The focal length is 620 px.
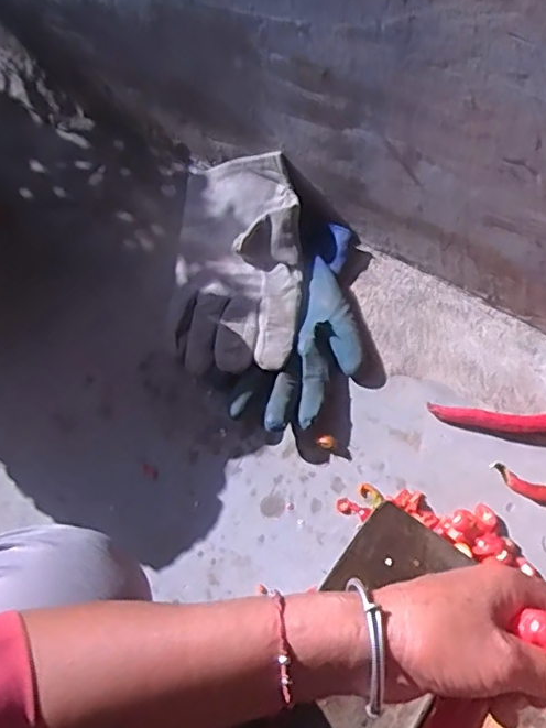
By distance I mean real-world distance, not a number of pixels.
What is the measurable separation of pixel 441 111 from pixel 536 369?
0.827ft

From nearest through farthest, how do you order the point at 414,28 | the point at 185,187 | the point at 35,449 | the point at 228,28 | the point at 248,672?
1. the point at 248,672
2. the point at 414,28
3. the point at 228,28
4. the point at 35,449
5. the point at 185,187

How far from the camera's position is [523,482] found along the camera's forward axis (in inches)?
20.30

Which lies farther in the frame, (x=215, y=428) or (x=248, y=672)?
(x=215, y=428)

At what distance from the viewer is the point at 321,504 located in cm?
52.5

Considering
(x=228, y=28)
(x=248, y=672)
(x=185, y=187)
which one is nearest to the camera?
(x=248, y=672)

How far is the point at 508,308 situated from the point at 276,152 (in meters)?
0.266

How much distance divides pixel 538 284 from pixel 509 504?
0.619 ft

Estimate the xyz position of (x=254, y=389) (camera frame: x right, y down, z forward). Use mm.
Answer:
(-15, 21, 548)

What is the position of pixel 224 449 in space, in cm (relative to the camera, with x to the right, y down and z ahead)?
(-4.2, 7.4, 55.0)

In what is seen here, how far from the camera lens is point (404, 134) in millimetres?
490

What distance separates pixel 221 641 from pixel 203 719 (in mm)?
41

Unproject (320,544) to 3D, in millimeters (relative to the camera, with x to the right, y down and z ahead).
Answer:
(39, 145, 514)

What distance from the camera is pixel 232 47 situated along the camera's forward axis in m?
0.525

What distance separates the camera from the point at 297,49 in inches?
19.18

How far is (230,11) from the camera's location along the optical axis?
498 millimetres

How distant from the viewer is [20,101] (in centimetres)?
77.4

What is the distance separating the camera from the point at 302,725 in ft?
1.417

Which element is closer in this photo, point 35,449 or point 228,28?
point 228,28

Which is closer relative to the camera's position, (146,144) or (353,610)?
(353,610)

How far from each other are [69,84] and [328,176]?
14.24 inches

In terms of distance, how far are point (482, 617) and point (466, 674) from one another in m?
0.026

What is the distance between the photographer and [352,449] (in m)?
0.539
